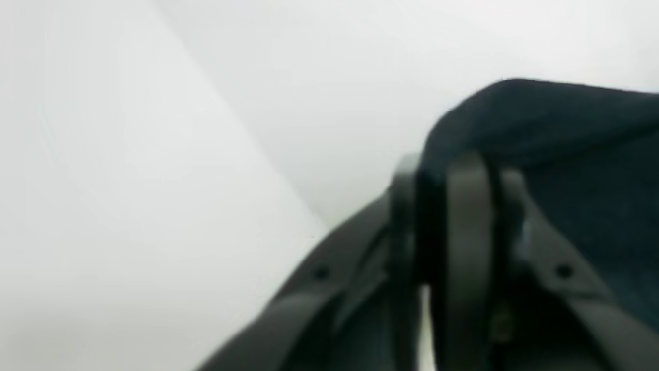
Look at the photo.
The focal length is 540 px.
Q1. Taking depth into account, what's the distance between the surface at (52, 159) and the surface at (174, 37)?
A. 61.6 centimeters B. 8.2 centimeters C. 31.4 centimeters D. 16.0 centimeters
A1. D.

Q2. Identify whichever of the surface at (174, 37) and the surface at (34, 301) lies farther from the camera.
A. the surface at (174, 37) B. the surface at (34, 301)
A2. A.

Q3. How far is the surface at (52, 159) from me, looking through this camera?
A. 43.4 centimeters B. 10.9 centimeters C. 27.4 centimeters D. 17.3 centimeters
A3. A.

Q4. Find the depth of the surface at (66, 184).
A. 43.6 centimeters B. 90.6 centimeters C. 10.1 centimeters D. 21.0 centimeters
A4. A.

